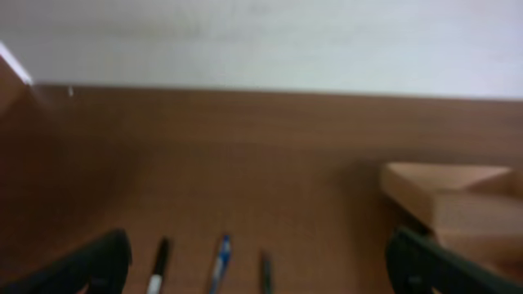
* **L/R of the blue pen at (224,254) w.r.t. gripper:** left
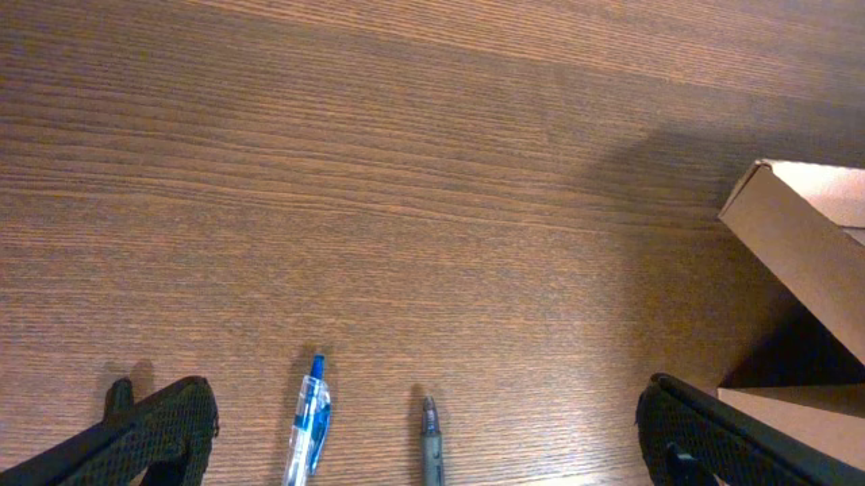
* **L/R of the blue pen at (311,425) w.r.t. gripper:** left
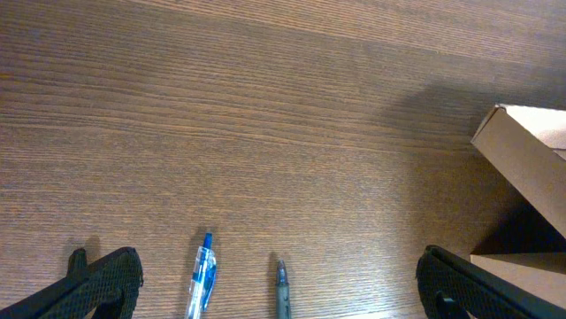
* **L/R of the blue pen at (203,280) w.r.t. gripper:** left
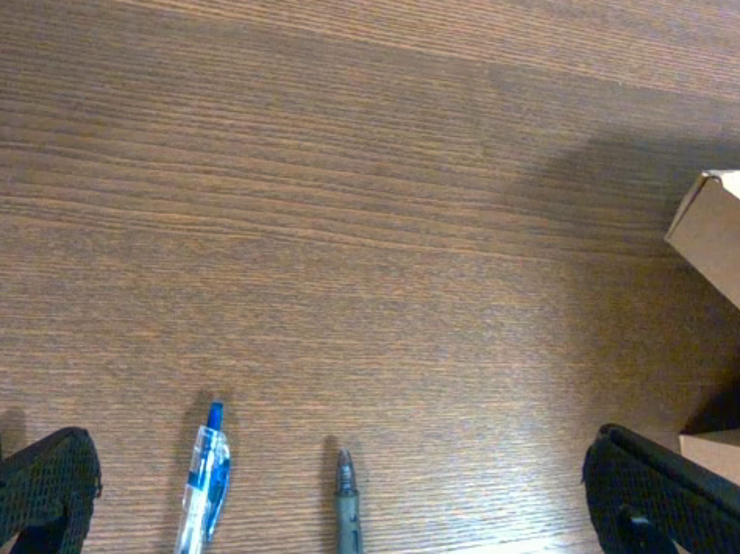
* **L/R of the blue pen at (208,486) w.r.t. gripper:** left
